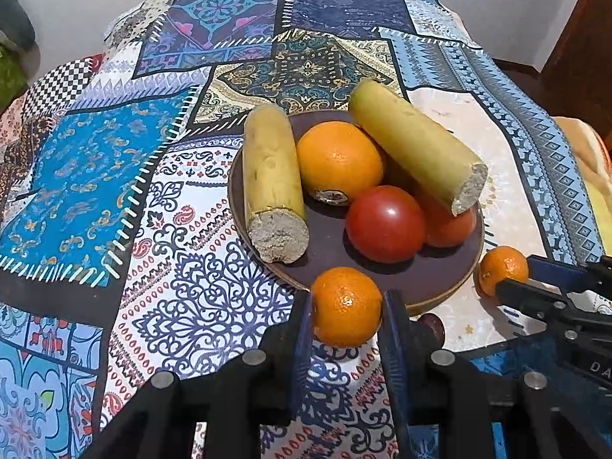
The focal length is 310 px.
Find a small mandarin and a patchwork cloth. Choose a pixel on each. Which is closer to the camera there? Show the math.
Small mandarin: pixel (347, 306), depth: about 11.9 cm
Patchwork cloth: pixel (98, 198), depth: about 19.1 cm
Comparison: 11.9 < 19.1
Closer: small mandarin
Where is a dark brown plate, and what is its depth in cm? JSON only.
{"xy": [390, 276], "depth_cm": 19.8}
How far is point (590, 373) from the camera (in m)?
0.098
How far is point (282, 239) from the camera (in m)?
0.160
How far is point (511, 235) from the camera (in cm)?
24.1
